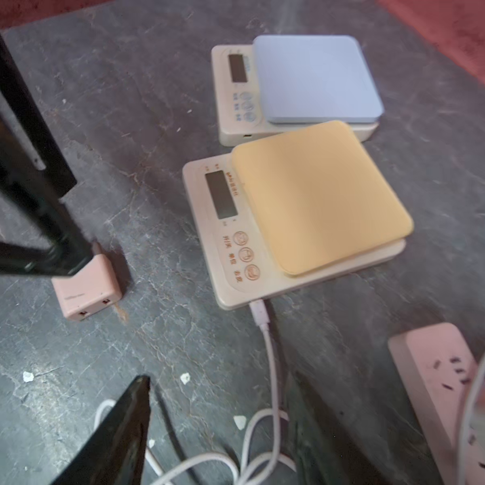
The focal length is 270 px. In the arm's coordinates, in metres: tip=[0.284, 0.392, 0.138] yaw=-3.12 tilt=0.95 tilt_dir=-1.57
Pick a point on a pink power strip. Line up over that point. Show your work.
Pink power strip: pixel (435, 378)
Where the gripper would land: (210, 392)
Gap right in the picture ≈ 0.155 m
Gap up in the picture ≈ 0.009 m
Picture right, in the arm's axes = (cos(yaw), sin(yaw)) = (cos(-3.12), sin(-3.12)) = (-1.000, -0.022)
Picture up, in the arm's axes = (-sin(yaw), cos(yaw)) = (0.022, -1.000)
Move = gap right * picture right + gap up * picture up = 0.155 * (-1.000, -0.022) + 0.009 * (0.022, -1.000) = (-0.155, -0.012) m
Goal = tip + move = (0.284, 0.392) + (-0.155, -0.012) = (0.129, 0.380) m
Distance to move = sqrt((-0.155)^2 + (-0.012)^2) = 0.155 m
Already lined up (within 0.02 m)? 0.155 >= 0.02, so no
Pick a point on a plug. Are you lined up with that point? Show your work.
Plug: pixel (260, 314)
Where the gripper would land: (210, 392)
Gap right in the picture ≈ 0.037 m
Gap up in the picture ≈ 0.049 m
Picture right, in the arm's axes = (cos(yaw), sin(yaw)) = (cos(-3.12), sin(-3.12)) = (-1.000, -0.022)
Picture up, in the arm's axes = (-sin(yaw), cos(yaw)) = (0.022, -1.000)
Move = gap right * picture right + gap up * picture up = 0.037 * (-1.000, -0.022) + 0.049 * (0.022, -1.000) = (-0.036, -0.050) m
Goal = tip + move = (0.284, 0.392) + (-0.036, -0.050) = (0.248, 0.342) m
Distance to move = sqrt((-0.036)^2 + (-0.050)^2) = 0.062 m
Lined up (within 0.02 m)? 0.062 >= 0.02, so no
